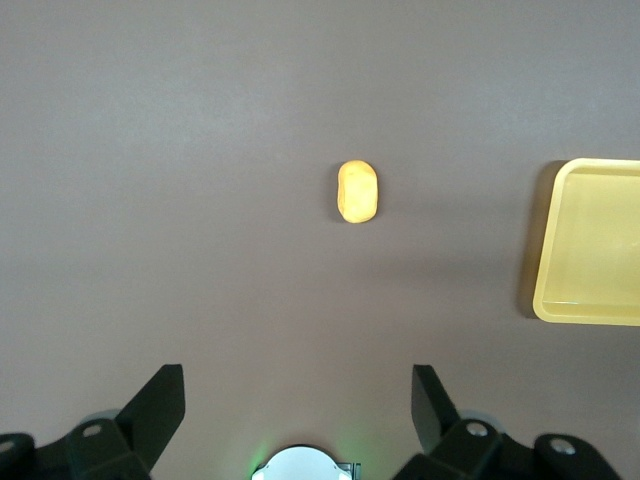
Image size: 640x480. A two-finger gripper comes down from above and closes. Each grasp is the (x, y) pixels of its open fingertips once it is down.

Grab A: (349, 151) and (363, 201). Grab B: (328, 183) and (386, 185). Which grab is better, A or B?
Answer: B

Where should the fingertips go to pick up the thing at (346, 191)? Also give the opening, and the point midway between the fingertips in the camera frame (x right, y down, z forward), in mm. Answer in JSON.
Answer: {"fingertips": [[332, 192], [382, 191]], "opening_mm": 75, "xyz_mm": [51, -78, 579]}

